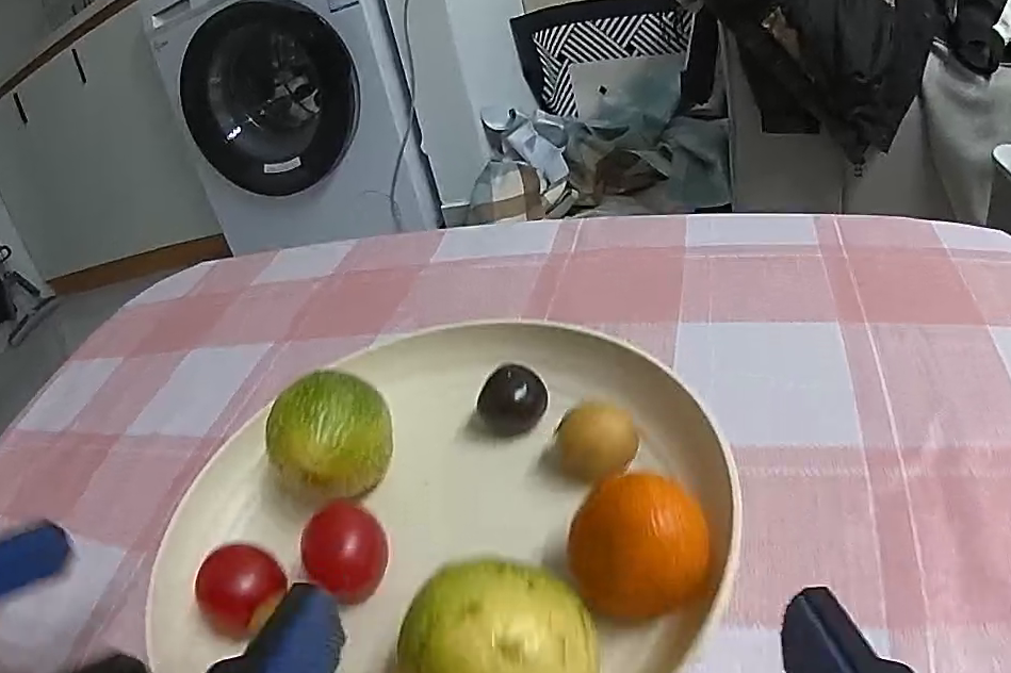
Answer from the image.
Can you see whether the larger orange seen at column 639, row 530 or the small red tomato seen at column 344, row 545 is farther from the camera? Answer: The small red tomato.
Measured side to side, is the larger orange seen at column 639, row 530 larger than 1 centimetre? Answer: Yes.
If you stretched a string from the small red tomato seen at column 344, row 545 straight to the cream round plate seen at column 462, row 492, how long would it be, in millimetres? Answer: Approx. 51 millimetres.
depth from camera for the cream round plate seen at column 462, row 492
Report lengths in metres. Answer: Approx. 0.227 metres.
